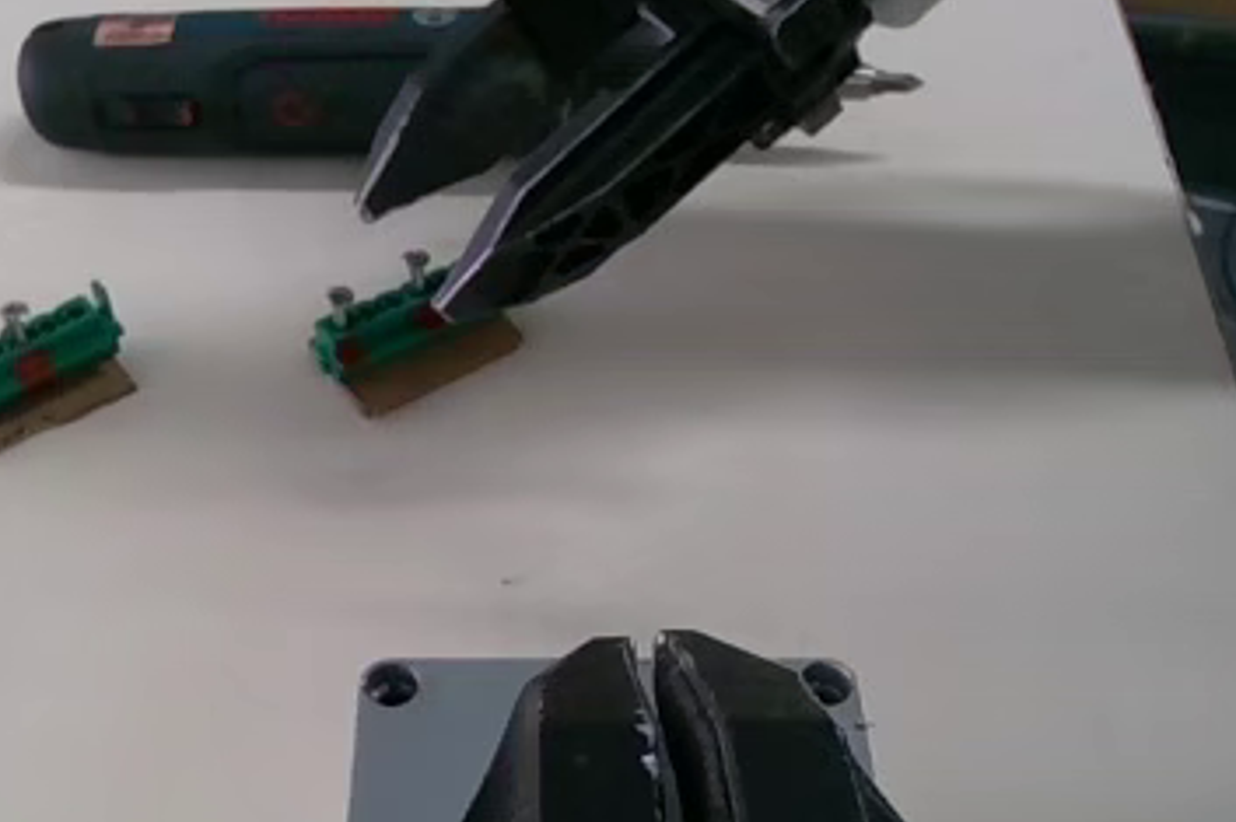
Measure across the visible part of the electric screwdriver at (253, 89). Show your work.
Real span ≈ 3.6 cm
Endpoints: (253, 12), (253, 155)
Span in the image = 155 - 12 = 143 px
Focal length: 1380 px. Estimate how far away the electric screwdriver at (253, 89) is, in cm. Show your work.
Distance = focal length × real span / span in the image = 1380 × 3.6 / 143 = 34.7 cm
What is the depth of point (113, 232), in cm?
35.9
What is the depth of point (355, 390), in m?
0.315
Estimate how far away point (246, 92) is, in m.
0.355
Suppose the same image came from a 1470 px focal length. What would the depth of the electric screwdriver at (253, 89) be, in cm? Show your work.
Distance = focal length × real span / span in the image = 1470 × 3.6 / 143 = 37.0 cm
